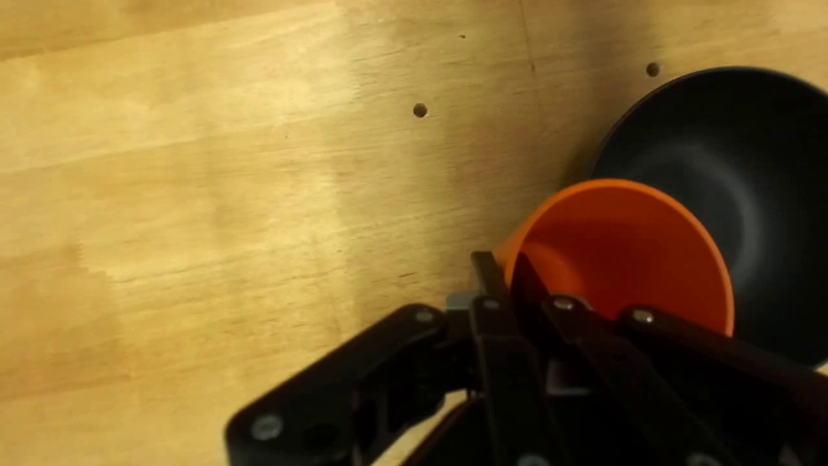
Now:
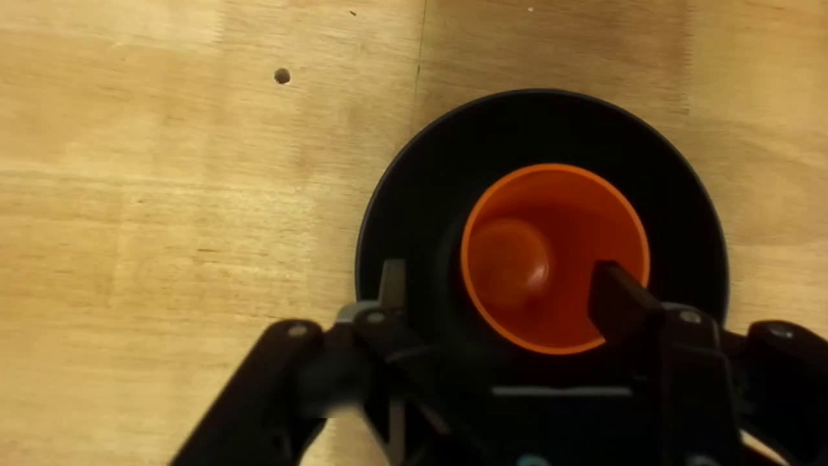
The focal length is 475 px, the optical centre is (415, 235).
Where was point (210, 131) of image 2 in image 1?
[376, 175]
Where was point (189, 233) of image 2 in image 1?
[387, 265]
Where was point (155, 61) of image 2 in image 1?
[312, 130]
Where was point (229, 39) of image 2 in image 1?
[366, 92]
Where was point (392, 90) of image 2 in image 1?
[516, 93]
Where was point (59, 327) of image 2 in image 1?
hidden
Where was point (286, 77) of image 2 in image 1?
[423, 110]
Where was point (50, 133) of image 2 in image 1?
[249, 217]
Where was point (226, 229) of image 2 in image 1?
[416, 253]
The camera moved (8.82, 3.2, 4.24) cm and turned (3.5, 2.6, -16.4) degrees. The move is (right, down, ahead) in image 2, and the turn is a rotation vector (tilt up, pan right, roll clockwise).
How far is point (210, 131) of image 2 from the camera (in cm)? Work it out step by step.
In image 1: (376, 175)
Lens distortion: small
Corrected for the turn = (376, 175) rotated by (-3.5, -2.6, 16.4) degrees = (369, 192)
Disparity in x = 369 − 210 = 159 px
Pixels from centre = 369 − 415 = -46 px
Depth = (focal length × move right − pixels from centre × move ahead) / disparity = (475 × 8.82 − (-46) × 4.24) / 159 = (4189.5 − (-195.04)) / 159 = 4384.54 / 159 = 27.6 cm
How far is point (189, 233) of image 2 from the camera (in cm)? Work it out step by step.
In image 1: (387, 265)
Lens distortion: small
Corrected for the turn = (387, 265) rotated by (-3.5, -2.6, 16.4) degrees = (354, 282)
Disparity in x = 354 − 189 = 165 px
Pixels from centre = 354 − 415 = -61 px
Depth = (focal length × move right − pixels from centre × move ahead) / disparity = (475 × 8.82 − (-61) × 4.24) / 165 = (4189.5 − (-258.64)) / 165 = 4448.14 / 165 = 27.0 cm
